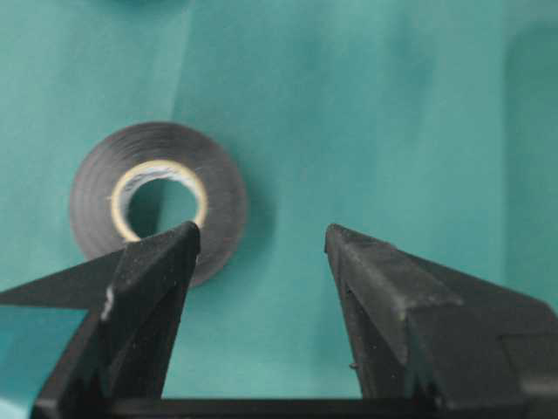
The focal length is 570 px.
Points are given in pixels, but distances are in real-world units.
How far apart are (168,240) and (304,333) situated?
0.396 feet

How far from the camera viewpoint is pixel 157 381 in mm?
120

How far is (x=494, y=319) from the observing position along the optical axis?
84mm

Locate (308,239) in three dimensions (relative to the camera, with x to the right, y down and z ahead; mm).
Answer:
(14, 10, 246)

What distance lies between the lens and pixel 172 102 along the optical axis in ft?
0.83

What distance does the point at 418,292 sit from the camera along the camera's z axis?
97 mm

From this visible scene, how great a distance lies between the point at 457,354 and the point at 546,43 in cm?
24.7

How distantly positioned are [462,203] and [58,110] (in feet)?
0.60

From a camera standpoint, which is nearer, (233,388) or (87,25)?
(233,388)

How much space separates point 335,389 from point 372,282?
13.3 centimetres

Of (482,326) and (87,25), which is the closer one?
(482,326)

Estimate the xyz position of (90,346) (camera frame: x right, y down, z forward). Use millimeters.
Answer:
(-26, 18, 81)

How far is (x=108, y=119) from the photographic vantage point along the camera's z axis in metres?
0.25

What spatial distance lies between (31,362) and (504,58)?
0.855ft

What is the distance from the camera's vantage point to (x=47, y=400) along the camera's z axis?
0.08 meters

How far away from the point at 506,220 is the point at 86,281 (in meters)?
0.21

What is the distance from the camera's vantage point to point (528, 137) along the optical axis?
265mm

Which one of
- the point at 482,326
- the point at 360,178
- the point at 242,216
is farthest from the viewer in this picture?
the point at 360,178

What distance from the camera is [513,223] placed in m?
0.26

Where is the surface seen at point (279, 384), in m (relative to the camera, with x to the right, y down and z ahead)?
(0.002, 0.068, 0.233)

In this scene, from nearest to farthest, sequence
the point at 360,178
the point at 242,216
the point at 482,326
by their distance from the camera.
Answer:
the point at 482,326
the point at 242,216
the point at 360,178

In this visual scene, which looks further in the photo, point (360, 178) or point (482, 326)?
point (360, 178)

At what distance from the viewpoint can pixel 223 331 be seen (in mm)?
235
